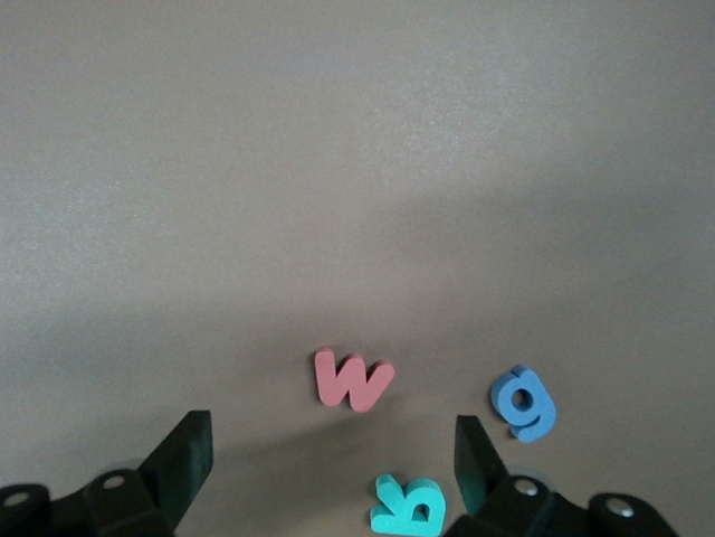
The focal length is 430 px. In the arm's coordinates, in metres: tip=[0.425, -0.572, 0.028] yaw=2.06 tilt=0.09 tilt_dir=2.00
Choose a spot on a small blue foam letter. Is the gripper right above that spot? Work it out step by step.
Small blue foam letter: at (532, 414)
Going straight down, the gripper lands at: (332, 405)
Gap right in the image ≈ 0.094 m
Gap up in the image ≈ -0.009 m
Image right, in the arm's axes = (cos(yaw), sin(yaw)) = (cos(2.06), sin(2.06)) = (-0.470, 0.883)
Image up, in the arm's axes = (-sin(yaw), cos(yaw)) = (-0.883, -0.470)
Move = gap right · image right + gap up · image up = 0.094 · (-0.470, 0.883) + (-0.009) · (-0.883, -0.470) = (-0.036, 0.087) m
Target = tip + move = (0.425, -0.572) + (-0.036, 0.087) = (0.389, -0.485) m
Length of the move = √((-0.036)² + 0.087²) = 0.094 m
Lined up (within 0.02 m)? 0.094 ≥ 0.02, so no
